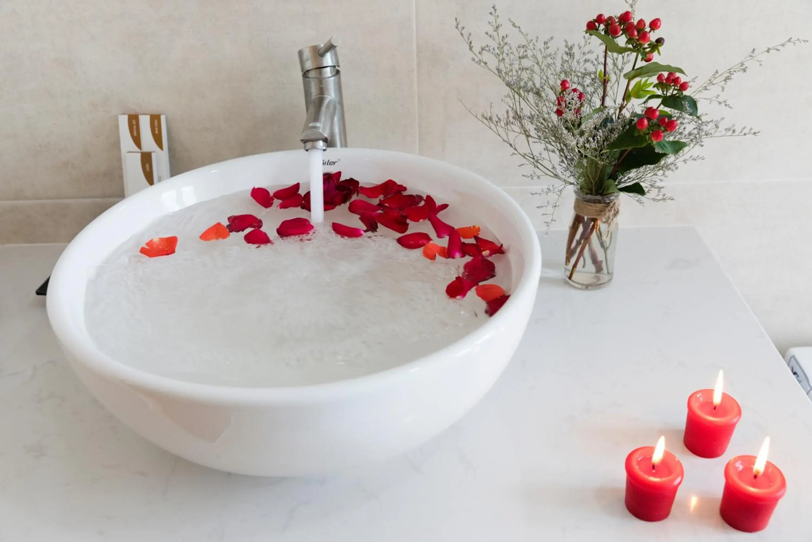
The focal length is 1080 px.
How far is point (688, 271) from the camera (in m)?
1.21
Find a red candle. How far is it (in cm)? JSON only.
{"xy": [751, 491], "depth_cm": 84.6}
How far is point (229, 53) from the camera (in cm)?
120.0
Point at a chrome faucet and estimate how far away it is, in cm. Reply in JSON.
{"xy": [322, 97], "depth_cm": 112.5}
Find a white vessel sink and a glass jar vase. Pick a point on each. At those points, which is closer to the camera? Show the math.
White vessel sink: at (299, 409), depth ≈ 77.9 cm
Glass jar vase: at (592, 241), depth ≈ 115.0 cm
Comparison: 77.9 < 115.0
Closer: white vessel sink
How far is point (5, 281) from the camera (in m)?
1.21
